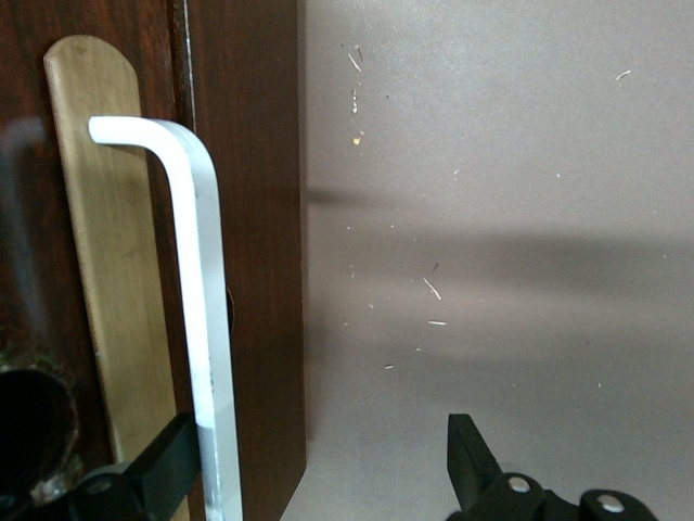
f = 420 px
> Say whether the arm needs to shift left or right to align with the handle.
left
> up or down in the picture so the gripper points at the handle
up
